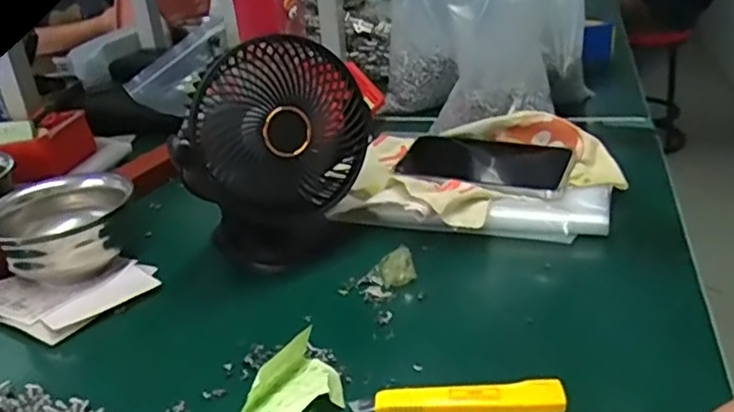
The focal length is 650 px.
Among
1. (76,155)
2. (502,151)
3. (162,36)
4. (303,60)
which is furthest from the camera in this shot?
(162,36)

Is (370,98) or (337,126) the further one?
(370,98)

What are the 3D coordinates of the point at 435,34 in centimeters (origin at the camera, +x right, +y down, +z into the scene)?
(8.5, -21.2, 80.3)

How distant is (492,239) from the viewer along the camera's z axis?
55.5 centimetres

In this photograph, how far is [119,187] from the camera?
0.593 m

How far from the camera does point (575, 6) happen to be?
2.401ft

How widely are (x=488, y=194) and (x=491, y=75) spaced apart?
0.162 meters

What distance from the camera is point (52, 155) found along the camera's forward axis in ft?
2.320

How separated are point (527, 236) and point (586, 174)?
9.9 cm

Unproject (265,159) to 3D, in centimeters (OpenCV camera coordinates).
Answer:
(-8.4, -3.9, 53.7)

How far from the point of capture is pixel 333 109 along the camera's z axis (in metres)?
0.549

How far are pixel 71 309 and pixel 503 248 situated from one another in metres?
0.359

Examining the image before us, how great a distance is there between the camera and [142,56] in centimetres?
105.7

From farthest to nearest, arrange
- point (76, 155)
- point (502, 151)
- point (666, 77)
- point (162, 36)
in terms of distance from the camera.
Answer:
point (666, 77), point (162, 36), point (76, 155), point (502, 151)

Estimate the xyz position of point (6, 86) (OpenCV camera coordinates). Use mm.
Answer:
(-448, -149, 806)

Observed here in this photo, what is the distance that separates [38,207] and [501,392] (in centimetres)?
42.9

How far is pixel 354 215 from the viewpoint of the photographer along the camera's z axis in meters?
0.603

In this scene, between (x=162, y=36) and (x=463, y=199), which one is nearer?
(x=463, y=199)

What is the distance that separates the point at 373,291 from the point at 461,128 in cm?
23.1

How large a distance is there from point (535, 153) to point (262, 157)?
0.281 metres

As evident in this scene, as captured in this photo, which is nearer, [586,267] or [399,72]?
[586,267]

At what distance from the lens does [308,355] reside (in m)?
0.453

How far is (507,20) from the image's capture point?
678 millimetres
